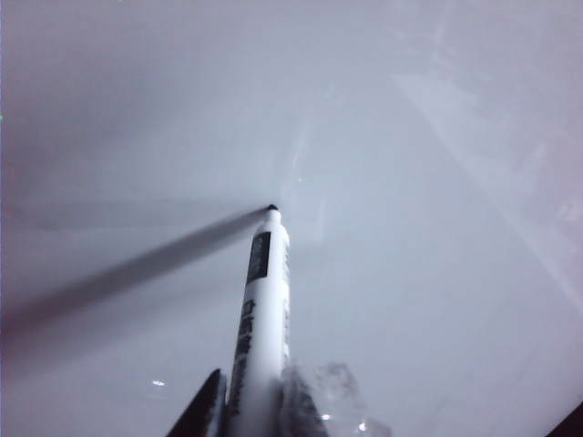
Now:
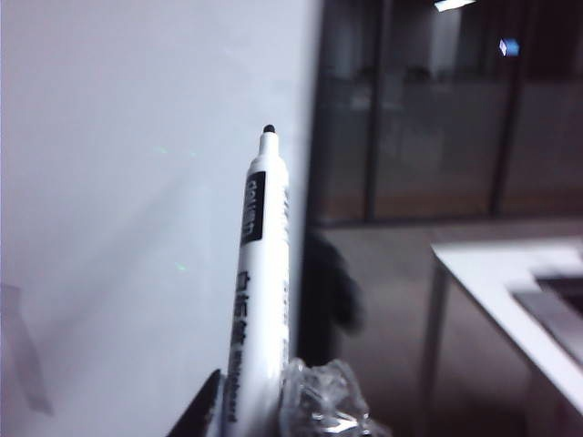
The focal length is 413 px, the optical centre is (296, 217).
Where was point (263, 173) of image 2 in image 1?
moved
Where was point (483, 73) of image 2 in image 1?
out of view
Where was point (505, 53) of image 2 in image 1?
out of view
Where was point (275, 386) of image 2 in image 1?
moved
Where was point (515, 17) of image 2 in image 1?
out of view
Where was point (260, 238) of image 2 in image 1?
moved
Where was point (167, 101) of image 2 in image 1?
out of view
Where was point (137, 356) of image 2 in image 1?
[389, 343]
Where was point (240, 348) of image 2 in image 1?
on the gripper
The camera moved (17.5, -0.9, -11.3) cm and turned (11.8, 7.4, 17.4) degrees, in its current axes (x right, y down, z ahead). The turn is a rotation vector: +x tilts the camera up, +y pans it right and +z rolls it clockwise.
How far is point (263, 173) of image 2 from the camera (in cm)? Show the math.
Same point in image 1: it moved, so can't triangulate
Depth: about 12.7 cm
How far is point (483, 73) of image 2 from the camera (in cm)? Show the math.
Same point in image 1: out of view, so can't triangulate
Depth: about 275.4 cm
